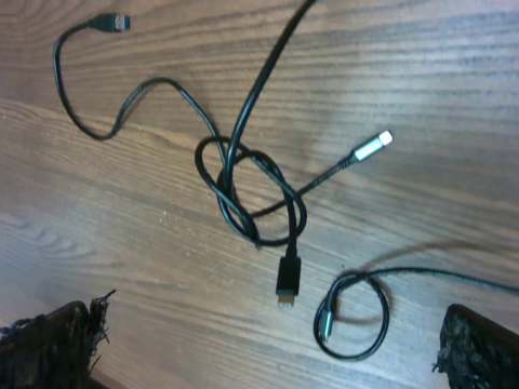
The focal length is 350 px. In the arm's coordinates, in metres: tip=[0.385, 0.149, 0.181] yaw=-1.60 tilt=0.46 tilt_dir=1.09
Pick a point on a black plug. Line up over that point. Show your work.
Black plug: at (291, 263)
Going straight down, the gripper lands at: (376, 187)
Gap right in the picture ~ -0.031 m
Gap up in the picture ~ -0.028 m
Picture right, in the arm's axes = (cos(yaw), sin(yaw)) = (cos(-1.60), sin(-1.60)) = (-0.029, -1.000)
Picture up, in the arm's axes = (-sin(yaw), cos(yaw)) = (1.000, -0.029)
Move = gap right * picture right + gap up * picture up = -0.031 * (-0.029, -1.000) + (-0.028) * (1.000, -0.029) = (-0.027, 0.032) m
Target = tip + move = (0.385, 0.149) + (-0.027, 0.032) = (0.358, 0.181) m
Distance to move = sqrt((-0.027)**2 + 0.032**2) = 0.042 m
Already lined up (within 0.02 m)? 0.042 >= 0.02, so no
